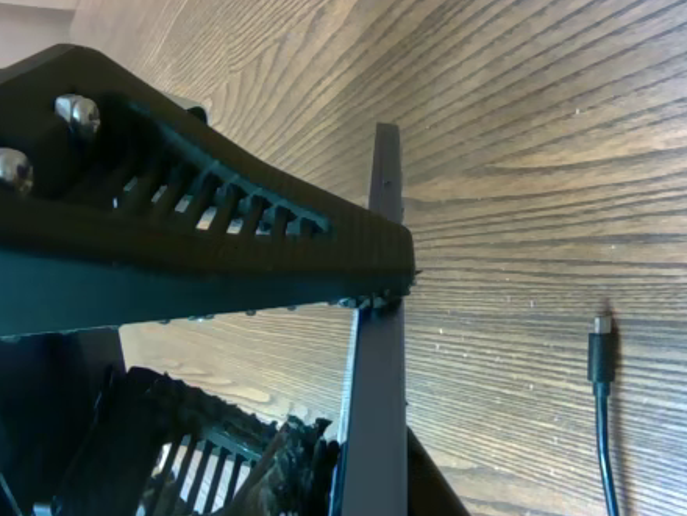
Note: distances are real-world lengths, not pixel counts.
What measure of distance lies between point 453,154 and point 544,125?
0.052 meters

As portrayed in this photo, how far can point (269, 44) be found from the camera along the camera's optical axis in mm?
370

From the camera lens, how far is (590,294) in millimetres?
213

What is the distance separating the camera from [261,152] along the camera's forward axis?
16.24 inches

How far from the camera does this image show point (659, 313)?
0.192 meters

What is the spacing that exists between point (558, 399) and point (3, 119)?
238mm

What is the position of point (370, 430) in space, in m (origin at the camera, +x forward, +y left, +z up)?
(0.070, -0.004, -0.024)

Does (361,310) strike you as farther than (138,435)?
No

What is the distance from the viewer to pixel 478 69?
23.6 centimetres

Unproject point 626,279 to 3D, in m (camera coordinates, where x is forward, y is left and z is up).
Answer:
(0.199, -0.114, -0.008)

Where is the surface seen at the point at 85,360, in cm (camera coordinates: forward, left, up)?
(13.7, 6.9, -2.7)

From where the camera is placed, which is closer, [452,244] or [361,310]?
[361,310]

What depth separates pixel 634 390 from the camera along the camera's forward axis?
0.674ft

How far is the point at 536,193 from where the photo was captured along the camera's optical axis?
0.224 m

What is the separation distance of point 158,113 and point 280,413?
0.427 meters

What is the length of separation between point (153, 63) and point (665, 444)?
0.575m

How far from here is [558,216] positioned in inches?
8.58

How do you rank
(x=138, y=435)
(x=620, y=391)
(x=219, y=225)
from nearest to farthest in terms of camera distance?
(x=219, y=225) → (x=138, y=435) → (x=620, y=391)

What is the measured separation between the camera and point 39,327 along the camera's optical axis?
6.8 centimetres

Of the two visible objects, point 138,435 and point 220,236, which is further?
point 138,435

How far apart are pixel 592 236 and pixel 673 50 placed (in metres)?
0.073

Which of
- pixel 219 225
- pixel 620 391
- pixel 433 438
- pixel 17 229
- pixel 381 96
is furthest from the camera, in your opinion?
pixel 433 438

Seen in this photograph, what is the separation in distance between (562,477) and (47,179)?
254 mm
